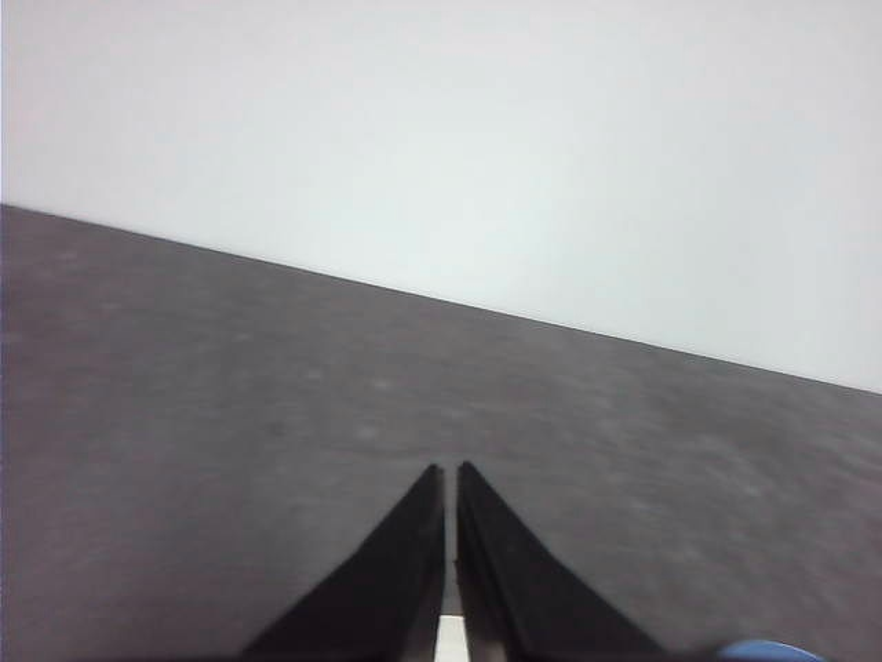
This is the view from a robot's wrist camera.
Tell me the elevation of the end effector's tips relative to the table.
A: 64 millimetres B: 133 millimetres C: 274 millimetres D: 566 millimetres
C
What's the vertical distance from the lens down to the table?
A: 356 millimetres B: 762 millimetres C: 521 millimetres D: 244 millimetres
A
